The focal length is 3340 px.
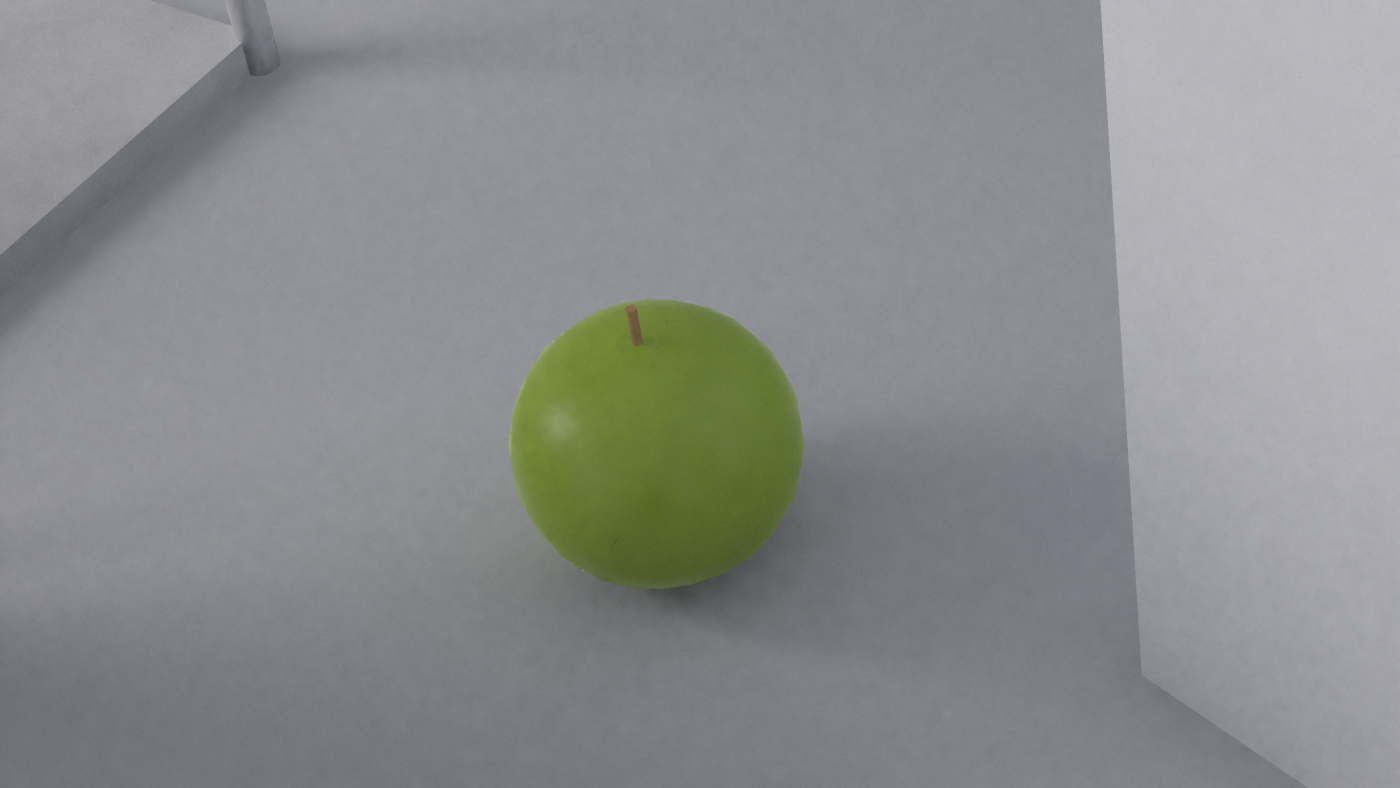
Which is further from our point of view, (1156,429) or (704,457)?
(704,457)

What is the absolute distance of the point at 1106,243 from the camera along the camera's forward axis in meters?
0.846

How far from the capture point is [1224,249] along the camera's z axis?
0.626 m

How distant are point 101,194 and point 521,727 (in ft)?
0.791

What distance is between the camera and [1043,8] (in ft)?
3.029

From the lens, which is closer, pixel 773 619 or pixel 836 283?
pixel 773 619

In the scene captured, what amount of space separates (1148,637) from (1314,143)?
168 mm

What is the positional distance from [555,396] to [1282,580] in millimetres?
170

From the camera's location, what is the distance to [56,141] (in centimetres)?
91.8

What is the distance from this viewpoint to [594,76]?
3.041 feet

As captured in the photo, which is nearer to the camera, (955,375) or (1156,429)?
(1156,429)

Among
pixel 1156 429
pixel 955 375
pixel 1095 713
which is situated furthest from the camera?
pixel 955 375

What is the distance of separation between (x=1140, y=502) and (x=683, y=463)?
0.335 ft

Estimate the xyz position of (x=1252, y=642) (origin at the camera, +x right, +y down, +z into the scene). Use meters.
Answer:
(0.114, 0.051, 0.692)

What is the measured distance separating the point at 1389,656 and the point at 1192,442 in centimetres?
5.7

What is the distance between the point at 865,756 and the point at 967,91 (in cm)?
23.8

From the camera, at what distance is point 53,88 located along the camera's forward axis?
3.074 ft

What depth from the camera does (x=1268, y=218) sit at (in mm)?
610

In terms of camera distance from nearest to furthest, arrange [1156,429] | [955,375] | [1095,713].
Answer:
[1156,429]
[1095,713]
[955,375]

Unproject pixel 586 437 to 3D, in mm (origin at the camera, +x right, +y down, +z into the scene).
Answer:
(-25, 10, 736)

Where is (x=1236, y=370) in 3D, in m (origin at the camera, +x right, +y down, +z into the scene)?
(0.103, -0.005, 0.644)

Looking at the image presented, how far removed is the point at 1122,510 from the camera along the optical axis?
0.774 metres

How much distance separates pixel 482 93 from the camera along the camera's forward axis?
0.928m
